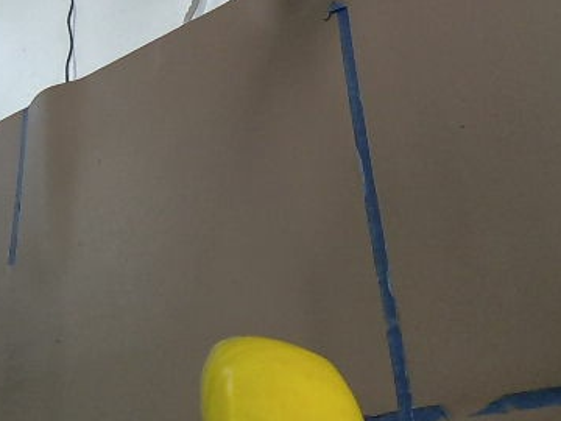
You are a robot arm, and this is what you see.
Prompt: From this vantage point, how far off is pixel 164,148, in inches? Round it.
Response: about 26 in

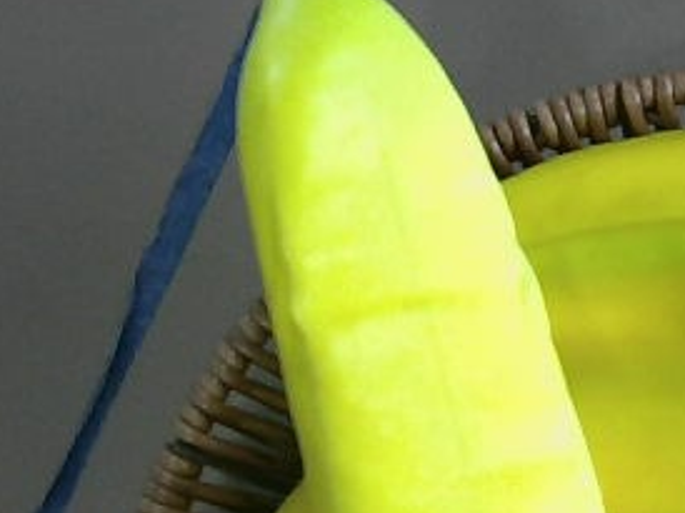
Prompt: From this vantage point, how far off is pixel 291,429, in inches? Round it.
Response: about 9 in

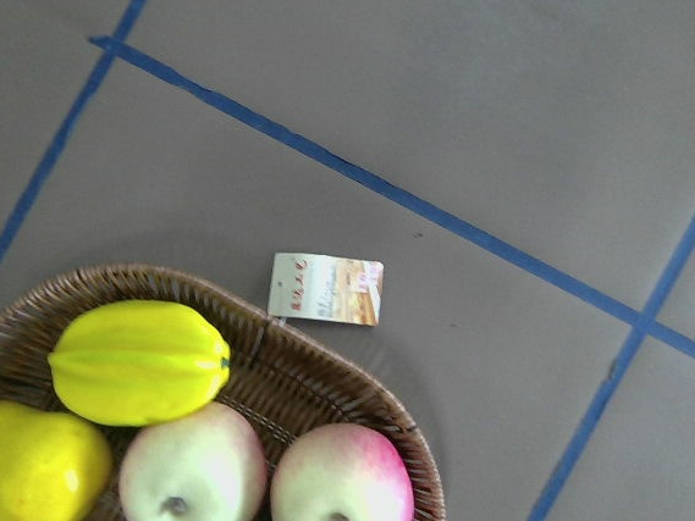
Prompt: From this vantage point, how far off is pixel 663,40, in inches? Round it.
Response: about 15 in

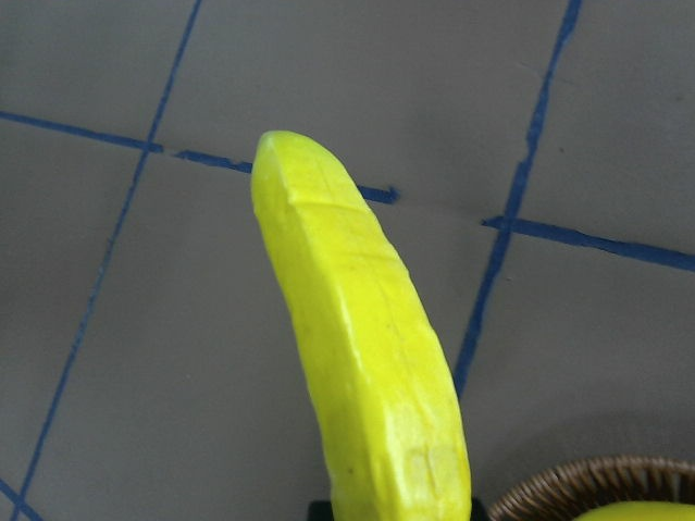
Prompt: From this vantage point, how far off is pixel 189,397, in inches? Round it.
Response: about 18 in

